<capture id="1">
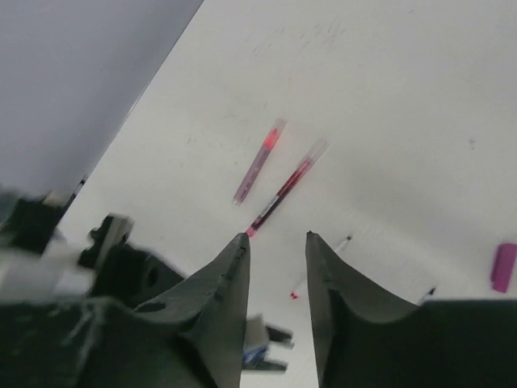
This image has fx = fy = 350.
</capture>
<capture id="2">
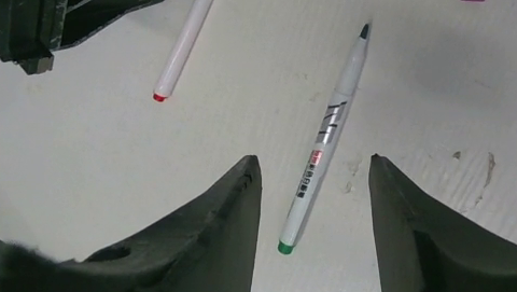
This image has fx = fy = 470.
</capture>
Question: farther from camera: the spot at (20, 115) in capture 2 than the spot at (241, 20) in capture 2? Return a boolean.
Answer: true

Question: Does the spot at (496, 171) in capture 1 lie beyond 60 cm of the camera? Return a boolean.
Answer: false

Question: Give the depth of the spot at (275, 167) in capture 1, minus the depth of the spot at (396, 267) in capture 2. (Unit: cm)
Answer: 33.0 cm

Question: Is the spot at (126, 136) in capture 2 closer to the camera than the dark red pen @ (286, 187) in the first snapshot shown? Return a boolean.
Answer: true

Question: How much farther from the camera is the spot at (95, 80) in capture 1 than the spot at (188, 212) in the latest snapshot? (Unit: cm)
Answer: 53.2 cm

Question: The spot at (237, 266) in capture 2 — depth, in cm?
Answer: 10.6 cm

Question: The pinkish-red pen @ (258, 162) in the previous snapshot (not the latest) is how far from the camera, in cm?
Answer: 42.8 cm

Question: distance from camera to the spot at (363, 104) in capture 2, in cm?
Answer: 23.3 cm

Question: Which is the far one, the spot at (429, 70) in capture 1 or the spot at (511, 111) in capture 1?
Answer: the spot at (429, 70) in capture 1

